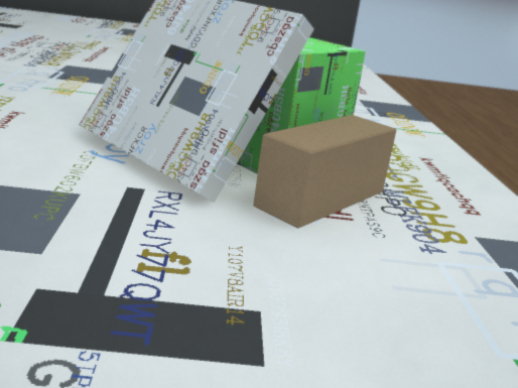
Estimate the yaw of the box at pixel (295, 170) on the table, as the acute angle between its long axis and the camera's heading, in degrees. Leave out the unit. 38
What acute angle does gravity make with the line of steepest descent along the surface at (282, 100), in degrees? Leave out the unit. 0
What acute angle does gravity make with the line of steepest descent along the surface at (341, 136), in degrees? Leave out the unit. 90
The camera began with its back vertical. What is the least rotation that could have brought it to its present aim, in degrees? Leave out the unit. 23
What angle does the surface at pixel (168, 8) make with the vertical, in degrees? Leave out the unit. 34
